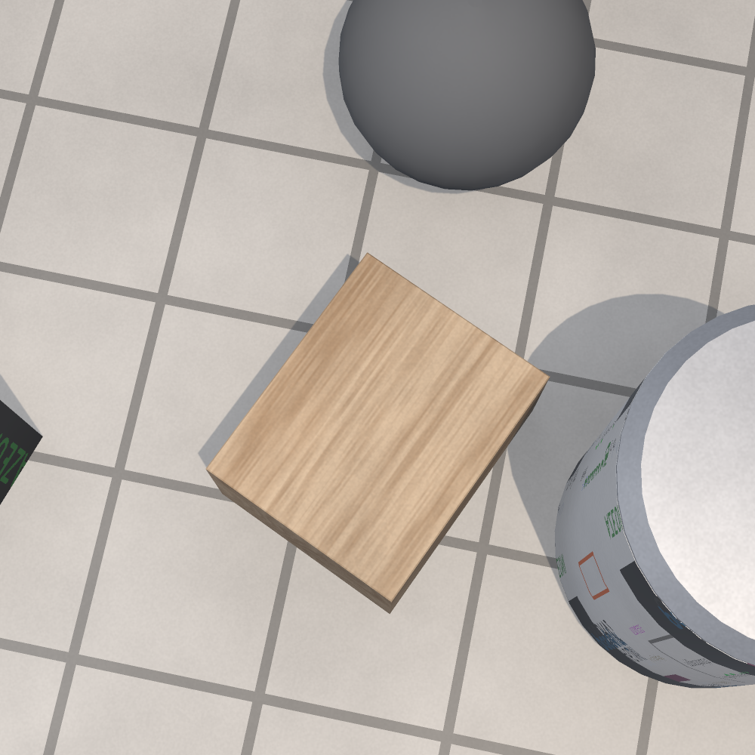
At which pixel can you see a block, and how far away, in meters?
(377, 431), 0.356 meters

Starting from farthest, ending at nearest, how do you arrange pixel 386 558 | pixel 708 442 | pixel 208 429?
pixel 208 429 > pixel 386 558 > pixel 708 442

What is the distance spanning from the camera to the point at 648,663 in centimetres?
35.3

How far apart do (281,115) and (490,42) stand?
3.34 inches

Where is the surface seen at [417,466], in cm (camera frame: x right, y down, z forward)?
(1.0, 2.1, 35.4)

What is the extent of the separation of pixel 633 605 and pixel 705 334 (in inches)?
2.36

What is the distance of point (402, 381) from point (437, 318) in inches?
0.71

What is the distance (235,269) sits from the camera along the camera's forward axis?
1.339 feet

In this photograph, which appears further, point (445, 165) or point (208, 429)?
point (208, 429)

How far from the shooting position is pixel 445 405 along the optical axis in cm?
35.8

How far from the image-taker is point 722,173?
16.33 inches

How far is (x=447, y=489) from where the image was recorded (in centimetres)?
35.3

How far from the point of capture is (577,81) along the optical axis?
0.368m

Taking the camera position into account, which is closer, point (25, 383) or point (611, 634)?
point (611, 634)

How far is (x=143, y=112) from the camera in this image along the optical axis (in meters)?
0.419

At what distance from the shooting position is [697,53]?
0.423 meters

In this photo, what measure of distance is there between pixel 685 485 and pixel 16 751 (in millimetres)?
194

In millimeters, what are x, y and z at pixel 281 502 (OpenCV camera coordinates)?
(-23, 30, 352)
